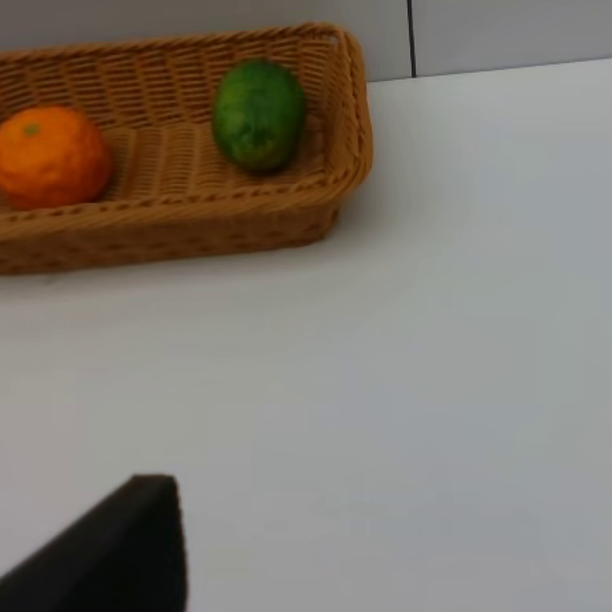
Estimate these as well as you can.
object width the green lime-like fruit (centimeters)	6
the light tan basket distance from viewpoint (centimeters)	47
